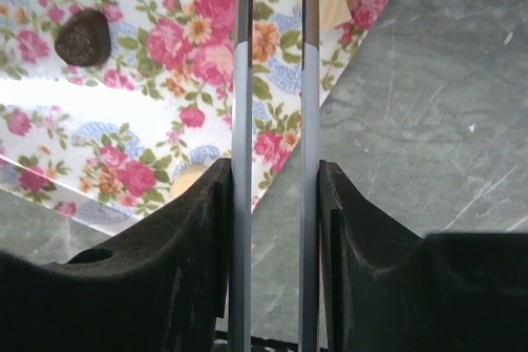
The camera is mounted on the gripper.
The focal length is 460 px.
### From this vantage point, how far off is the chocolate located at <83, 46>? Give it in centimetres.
Roughly 26.0 cm.

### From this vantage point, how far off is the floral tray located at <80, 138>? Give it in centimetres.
Roughly 29.1 cm.

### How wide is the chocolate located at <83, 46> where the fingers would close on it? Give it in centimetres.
roughly 2.8 cm

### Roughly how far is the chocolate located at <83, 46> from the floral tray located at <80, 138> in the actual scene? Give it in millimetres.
It comes to 65 mm.

